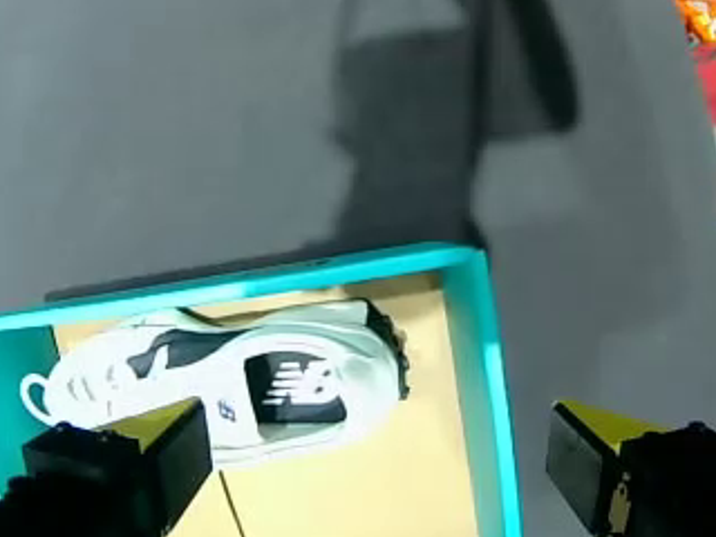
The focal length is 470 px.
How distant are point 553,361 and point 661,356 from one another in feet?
0.36

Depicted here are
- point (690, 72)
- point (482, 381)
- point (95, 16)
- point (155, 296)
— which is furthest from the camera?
point (95, 16)

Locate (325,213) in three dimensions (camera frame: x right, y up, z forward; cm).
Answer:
(-2.5, 4.2, 36.4)

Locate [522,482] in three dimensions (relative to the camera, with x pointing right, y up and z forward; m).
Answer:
(0.141, -0.192, 0.372)

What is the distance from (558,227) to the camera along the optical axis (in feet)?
1.16

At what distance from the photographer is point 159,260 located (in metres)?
0.38

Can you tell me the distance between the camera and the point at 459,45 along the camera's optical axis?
0.35 metres

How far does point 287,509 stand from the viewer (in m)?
0.38

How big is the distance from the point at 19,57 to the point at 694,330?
0.73 m

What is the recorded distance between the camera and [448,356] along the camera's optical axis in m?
0.36

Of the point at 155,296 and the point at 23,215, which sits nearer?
the point at 155,296

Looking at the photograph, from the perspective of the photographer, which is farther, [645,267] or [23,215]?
[23,215]

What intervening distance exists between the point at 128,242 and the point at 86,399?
0.14m

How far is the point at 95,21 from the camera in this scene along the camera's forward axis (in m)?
0.36

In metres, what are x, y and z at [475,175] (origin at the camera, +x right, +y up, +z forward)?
(0.091, 0.072, 0.356)

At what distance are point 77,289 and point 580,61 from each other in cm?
49.0

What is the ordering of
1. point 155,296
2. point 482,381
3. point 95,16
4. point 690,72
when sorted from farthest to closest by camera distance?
point 95,16 → point 690,72 → point 482,381 → point 155,296

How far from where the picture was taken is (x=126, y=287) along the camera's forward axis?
0.38 metres

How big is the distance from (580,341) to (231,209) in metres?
0.30

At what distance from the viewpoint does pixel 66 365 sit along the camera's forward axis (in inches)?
12.44

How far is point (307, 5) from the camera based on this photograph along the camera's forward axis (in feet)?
1.16

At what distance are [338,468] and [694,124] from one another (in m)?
0.44
